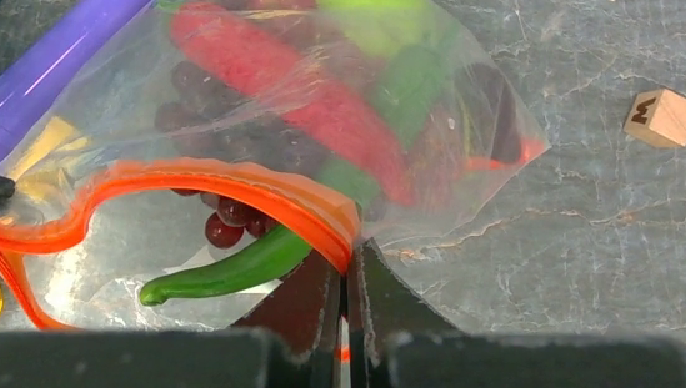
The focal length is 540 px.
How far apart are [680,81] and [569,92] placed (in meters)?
0.085

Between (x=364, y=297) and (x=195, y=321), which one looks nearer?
(x=364, y=297)

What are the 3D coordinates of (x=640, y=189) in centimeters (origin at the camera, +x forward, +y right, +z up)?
(38.0, 21.2, 0.4)

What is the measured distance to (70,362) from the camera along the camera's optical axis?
0.034 meters

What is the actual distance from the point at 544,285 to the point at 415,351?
14.69 inches

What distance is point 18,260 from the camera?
19.2 centimetres

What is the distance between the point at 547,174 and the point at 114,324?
0.307 m

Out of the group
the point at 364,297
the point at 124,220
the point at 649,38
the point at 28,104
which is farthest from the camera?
the point at 649,38

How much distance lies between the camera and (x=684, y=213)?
1.261 ft

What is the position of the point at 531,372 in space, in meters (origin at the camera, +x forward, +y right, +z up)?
(0.033, 0.011, -0.011)

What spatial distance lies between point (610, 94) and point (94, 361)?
0.405 meters

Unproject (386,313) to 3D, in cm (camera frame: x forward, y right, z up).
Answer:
(8.6, 0.7, -1.9)

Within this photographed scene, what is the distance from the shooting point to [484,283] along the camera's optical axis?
37.3cm

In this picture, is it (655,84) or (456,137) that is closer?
(456,137)

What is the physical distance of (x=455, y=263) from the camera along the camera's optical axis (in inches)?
14.57

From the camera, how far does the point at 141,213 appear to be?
35.0cm

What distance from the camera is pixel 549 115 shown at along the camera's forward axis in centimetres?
37.0

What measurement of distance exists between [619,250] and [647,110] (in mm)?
100

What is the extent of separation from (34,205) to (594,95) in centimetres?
34.6

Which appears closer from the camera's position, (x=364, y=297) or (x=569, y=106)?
(x=364, y=297)

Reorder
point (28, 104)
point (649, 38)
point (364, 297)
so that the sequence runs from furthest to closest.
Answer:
point (649, 38)
point (28, 104)
point (364, 297)

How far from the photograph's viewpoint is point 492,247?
37.2 cm

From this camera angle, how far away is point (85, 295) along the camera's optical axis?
351mm
